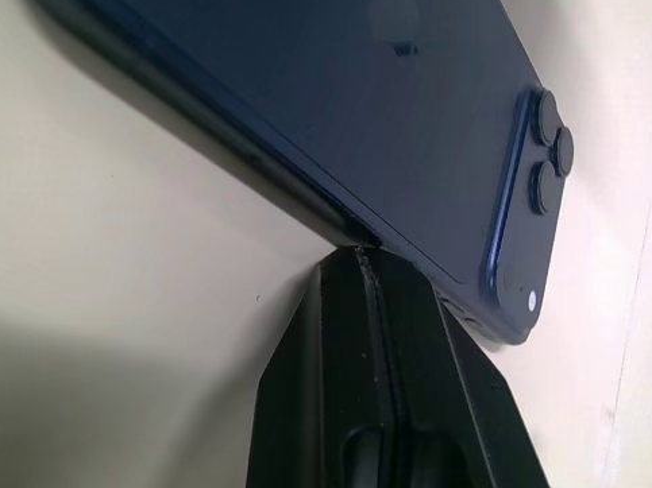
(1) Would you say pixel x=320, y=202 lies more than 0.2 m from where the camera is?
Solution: no
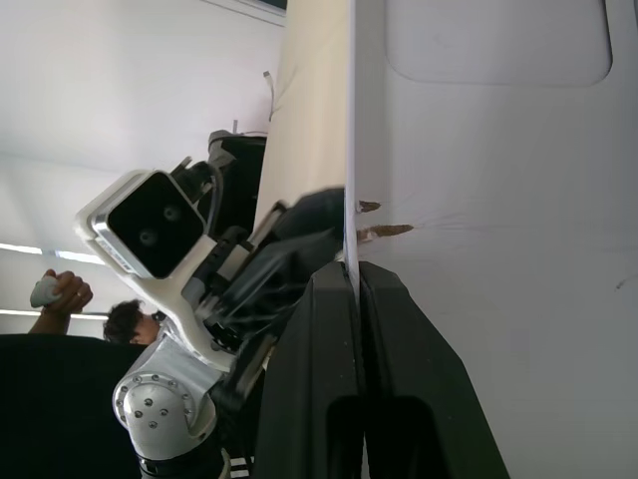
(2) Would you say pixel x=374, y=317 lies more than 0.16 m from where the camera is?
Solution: no
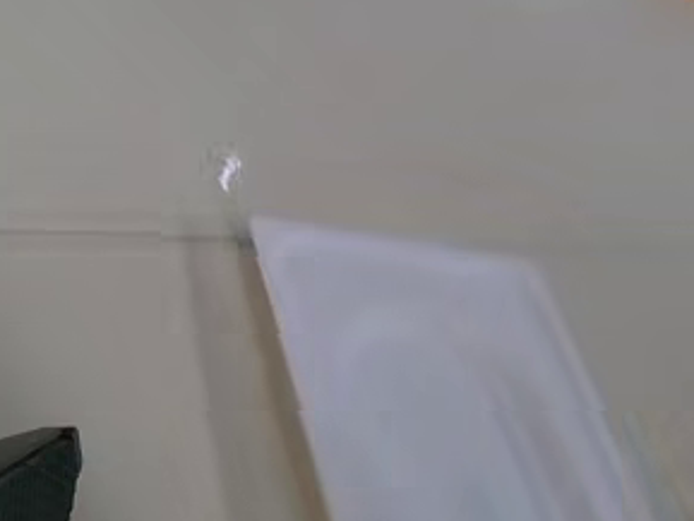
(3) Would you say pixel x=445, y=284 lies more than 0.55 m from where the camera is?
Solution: no
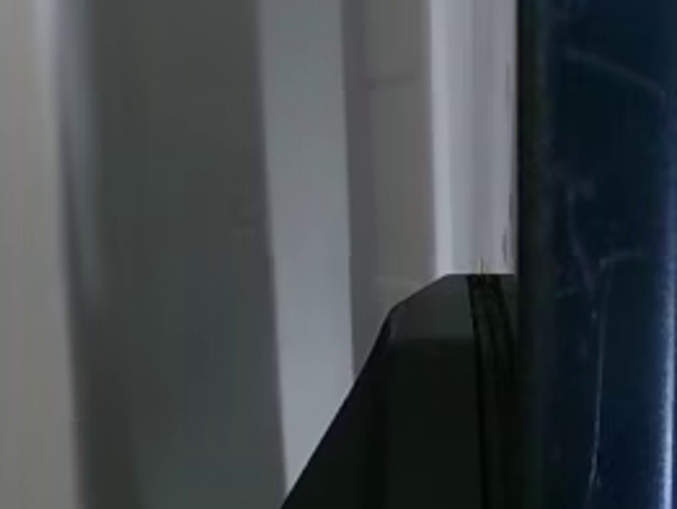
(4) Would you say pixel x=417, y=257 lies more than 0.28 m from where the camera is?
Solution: no
